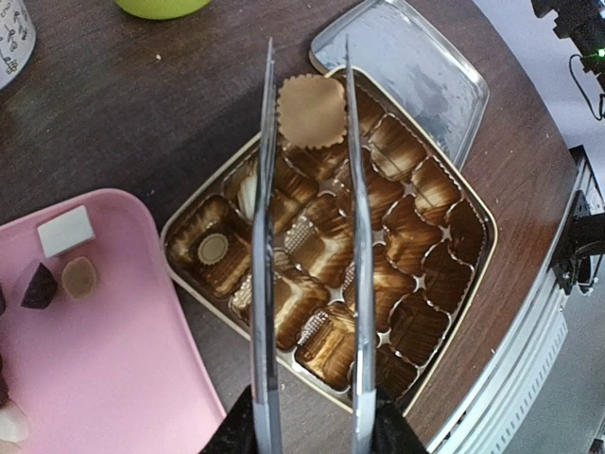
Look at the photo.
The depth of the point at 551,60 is 38.3 cm.
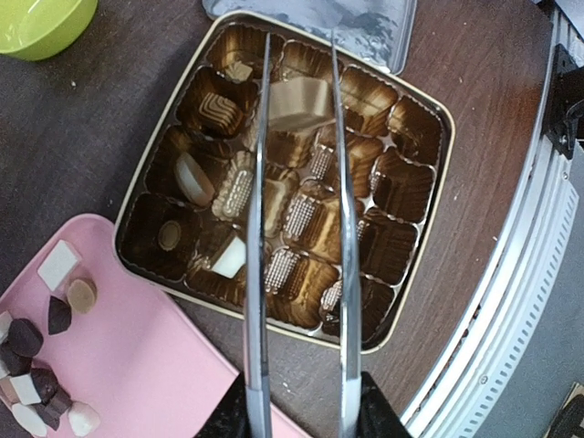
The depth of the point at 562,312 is 29.6 cm.
